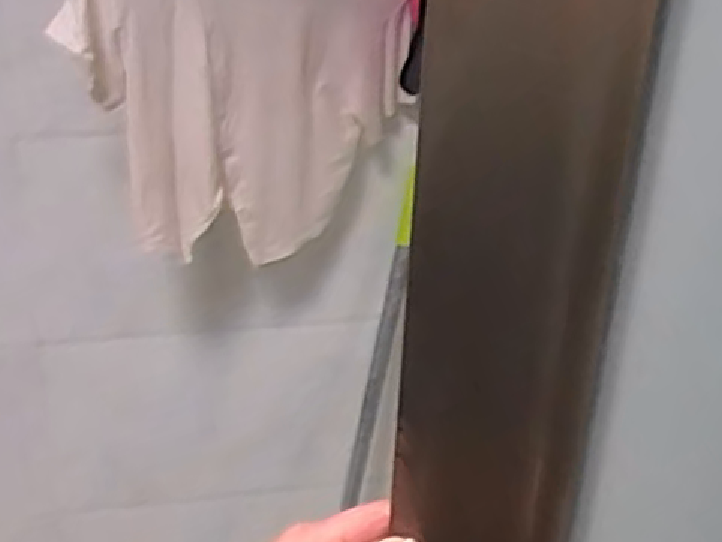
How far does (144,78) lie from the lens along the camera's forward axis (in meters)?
0.822

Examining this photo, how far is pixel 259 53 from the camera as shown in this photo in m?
0.828

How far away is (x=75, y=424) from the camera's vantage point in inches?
43.58

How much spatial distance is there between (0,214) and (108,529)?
17.89 inches

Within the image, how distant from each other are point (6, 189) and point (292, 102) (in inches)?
14.53

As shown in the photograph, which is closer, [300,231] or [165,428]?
[300,231]

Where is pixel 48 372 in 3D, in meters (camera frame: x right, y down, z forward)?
(-0.392, 0.127, 1.065)

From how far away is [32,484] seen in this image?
111.9 cm

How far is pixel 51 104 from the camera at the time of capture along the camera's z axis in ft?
3.054

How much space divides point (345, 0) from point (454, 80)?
0.606 m

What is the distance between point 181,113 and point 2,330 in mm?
369

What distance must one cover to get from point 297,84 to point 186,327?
36.9cm

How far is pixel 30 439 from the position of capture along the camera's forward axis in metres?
1.098

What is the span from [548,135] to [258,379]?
893mm

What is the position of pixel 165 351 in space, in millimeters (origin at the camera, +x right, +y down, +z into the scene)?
(-250, 102, 1093)

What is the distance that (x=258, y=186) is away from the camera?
91.8cm

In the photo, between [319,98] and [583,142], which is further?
[319,98]

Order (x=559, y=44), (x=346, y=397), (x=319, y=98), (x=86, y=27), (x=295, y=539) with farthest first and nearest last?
(x=346, y=397), (x=319, y=98), (x=86, y=27), (x=295, y=539), (x=559, y=44)

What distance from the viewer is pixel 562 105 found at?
0.281 m

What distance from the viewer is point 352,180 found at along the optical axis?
0.997 metres

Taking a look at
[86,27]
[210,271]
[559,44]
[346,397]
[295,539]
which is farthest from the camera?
[346,397]

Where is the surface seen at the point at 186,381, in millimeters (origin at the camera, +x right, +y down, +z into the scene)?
(-228, 144, 1121)

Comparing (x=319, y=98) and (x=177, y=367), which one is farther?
(x=177, y=367)
